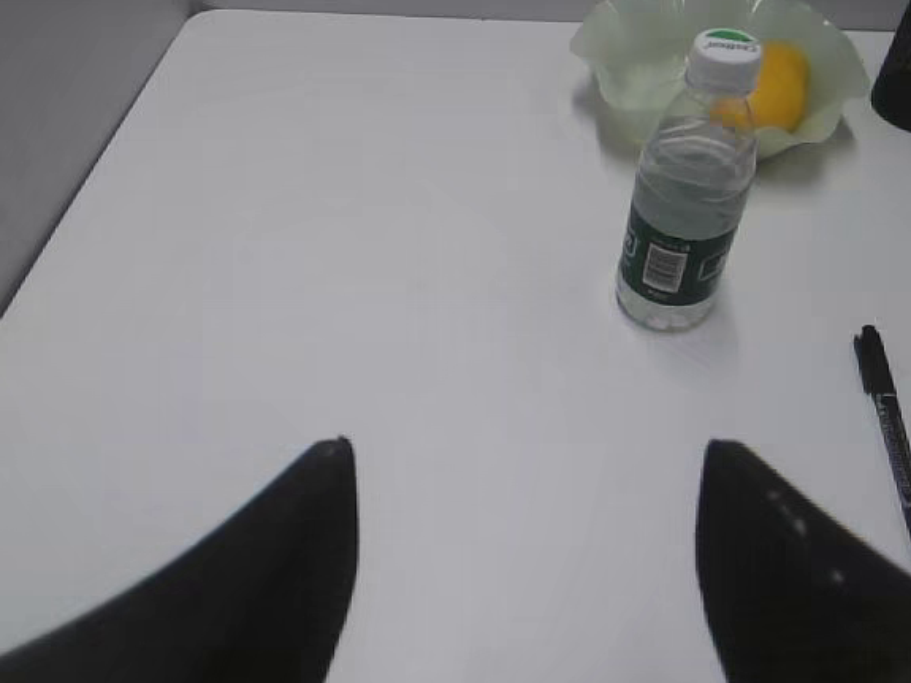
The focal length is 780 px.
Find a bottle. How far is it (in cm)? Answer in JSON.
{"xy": [699, 159], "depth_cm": 37.6}
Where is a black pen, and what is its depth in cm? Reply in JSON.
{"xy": [875, 371], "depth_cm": 43.4}
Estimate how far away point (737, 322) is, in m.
0.464
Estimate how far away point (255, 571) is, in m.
0.081
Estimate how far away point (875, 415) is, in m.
0.423
